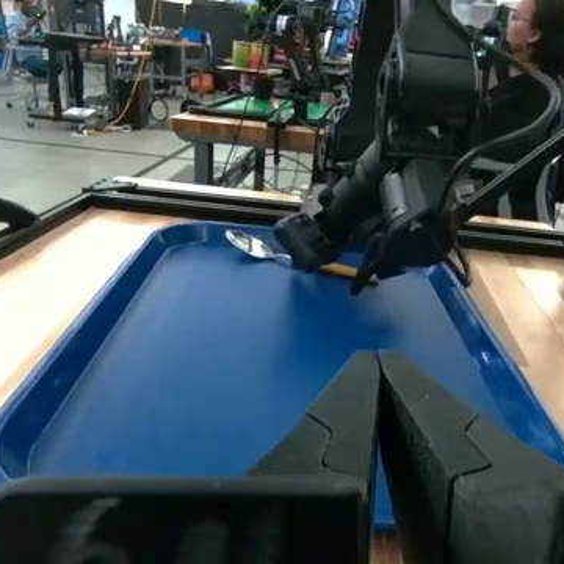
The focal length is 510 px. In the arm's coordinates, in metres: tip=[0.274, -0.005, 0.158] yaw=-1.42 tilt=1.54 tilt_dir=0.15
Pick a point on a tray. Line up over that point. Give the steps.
Tray: at (182, 375)
Where the gripper would land: below the picture
Error right in the picture ~ -0.110 m
Error up in the picture ~ 0.235 m
Picture right, in the arm's axes = (cos(yaw), sin(yaw)) = (cos(-1.42), sin(-1.42)) = (0.150, -0.989)
Picture up, in the arm's axes = (-sin(yaw), cos(yaw)) = (0.989, 0.150)
Move = error right * picture right + error up * picture up = -0.110 * (0.150, -0.989) + 0.235 * (0.989, 0.150) = (0.216, 0.144) m
Goal = tip + move = (0.274, -0.005) + (0.216, 0.144) = (0.490, 0.139) m
Length of the move = sqrt(0.216**2 + 0.144**2) = 0.260 m
Lined up already (within 0.02 m)? 0.260 >= 0.02, so no
